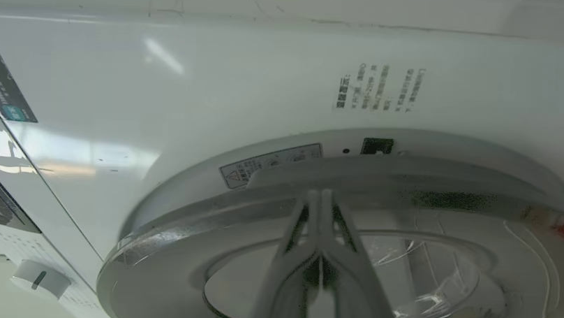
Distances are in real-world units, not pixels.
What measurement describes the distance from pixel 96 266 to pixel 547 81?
0.428 m

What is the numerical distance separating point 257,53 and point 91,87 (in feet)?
0.337

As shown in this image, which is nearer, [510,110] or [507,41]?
[507,41]

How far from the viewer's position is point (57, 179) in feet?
0.911

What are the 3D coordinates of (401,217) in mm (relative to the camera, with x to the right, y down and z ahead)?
(74, 36, 208)

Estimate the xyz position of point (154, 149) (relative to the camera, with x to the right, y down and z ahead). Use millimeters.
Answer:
(-88, -6, 250)

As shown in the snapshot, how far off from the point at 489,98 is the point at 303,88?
12.0 centimetres

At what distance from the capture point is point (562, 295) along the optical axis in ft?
0.947

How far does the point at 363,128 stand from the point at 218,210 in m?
0.108

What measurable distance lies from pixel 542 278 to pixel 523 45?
21.0 cm

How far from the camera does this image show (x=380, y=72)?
202mm

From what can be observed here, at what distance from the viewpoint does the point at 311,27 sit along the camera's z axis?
19.1 cm

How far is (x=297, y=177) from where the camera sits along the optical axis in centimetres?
21.4

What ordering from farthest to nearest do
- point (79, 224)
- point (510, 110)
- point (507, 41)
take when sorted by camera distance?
point (79, 224)
point (510, 110)
point (507, 41)

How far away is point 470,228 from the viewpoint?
216 millimetres

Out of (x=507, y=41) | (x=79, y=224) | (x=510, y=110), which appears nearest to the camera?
(x=507, y=41)

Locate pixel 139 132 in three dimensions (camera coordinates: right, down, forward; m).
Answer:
(-0.094, -0.017, 0.240)

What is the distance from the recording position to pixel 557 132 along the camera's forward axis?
0.228m

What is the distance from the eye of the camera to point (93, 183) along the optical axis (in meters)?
0.277

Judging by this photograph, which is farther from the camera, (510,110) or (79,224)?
(79,224)

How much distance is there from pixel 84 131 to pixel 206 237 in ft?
0.351

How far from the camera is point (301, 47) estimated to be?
0.196m

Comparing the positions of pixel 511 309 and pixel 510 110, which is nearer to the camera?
pixel 510 110
